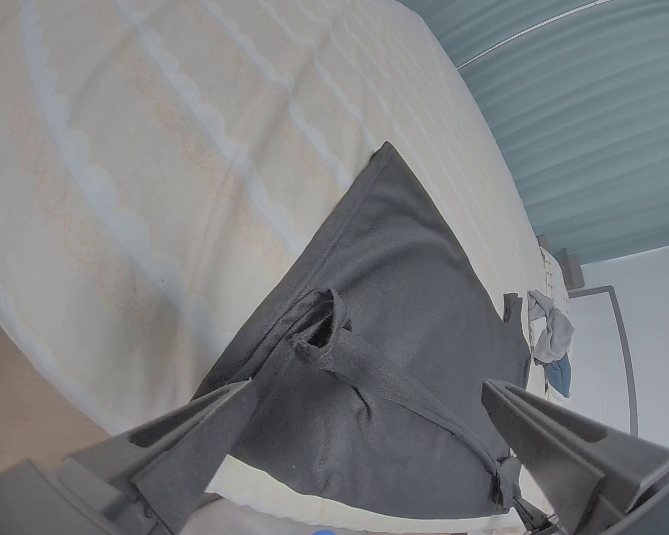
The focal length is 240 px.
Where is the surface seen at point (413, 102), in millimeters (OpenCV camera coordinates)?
(125, -279, 351)

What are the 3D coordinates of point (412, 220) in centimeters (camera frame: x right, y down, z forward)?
(7.8, -4.8, 23.8)

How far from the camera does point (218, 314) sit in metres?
0.122

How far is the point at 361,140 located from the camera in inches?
9.10

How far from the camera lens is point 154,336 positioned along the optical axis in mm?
101

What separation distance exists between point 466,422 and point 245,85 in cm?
40.7

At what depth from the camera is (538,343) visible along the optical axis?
54.3 centimetres

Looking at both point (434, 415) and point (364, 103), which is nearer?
point (434, 415)

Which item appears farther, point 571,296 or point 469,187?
point 571,296

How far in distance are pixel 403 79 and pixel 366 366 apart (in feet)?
1.487

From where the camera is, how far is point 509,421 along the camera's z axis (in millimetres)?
61

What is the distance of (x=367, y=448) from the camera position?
0.152 metres

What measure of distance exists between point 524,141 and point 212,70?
165.6 centimetres

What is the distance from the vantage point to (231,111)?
0.477 ft

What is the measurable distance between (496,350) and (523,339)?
22.1cm

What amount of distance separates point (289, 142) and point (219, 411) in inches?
6.84

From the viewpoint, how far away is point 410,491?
0.547 ft

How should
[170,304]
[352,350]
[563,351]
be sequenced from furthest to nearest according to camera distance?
[563,351] → [352,350] → [170,304]

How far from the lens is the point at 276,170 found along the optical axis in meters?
0.162

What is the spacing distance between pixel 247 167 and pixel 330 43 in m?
0.236

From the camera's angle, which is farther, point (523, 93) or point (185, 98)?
point (523, 93)

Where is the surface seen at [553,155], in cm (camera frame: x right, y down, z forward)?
(129.8, -69.3, 104.3)

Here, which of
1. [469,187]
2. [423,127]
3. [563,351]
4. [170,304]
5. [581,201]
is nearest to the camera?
[170,304]
